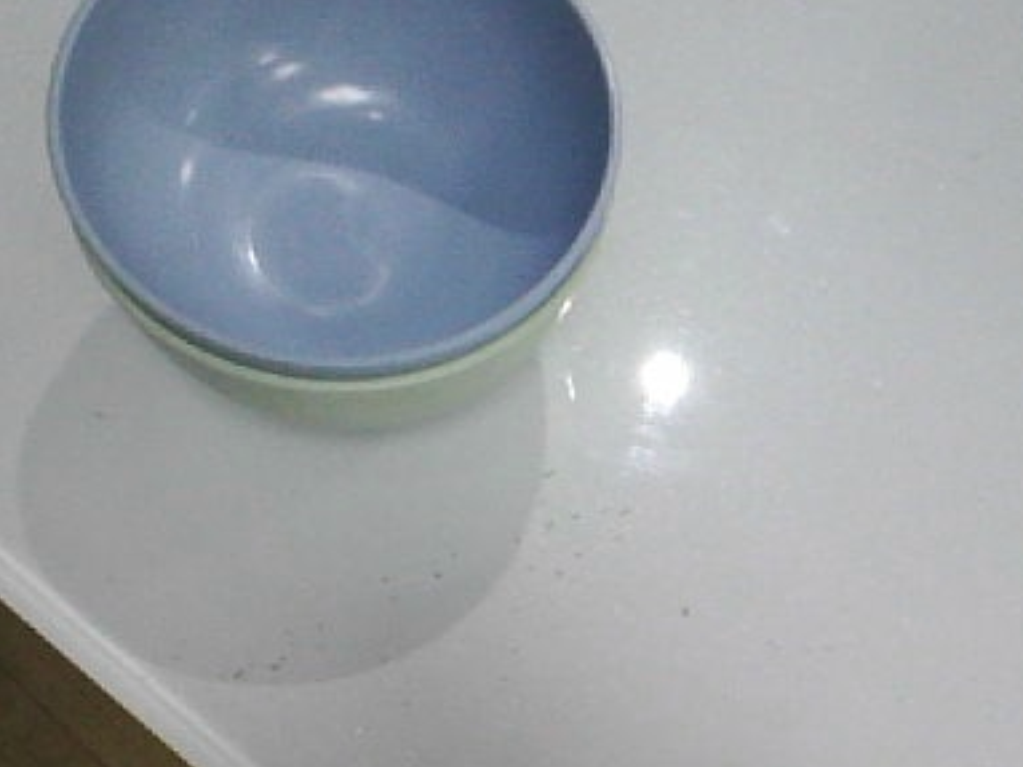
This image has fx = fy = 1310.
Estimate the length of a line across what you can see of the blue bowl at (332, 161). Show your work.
Physical size ≈ 13.2 cm
Opposite edges: (54, 167), (612, 167)
Size in pixels = 612 - 54 = 558 px
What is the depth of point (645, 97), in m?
0.418
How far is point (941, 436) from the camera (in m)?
0.372
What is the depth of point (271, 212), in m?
0.369
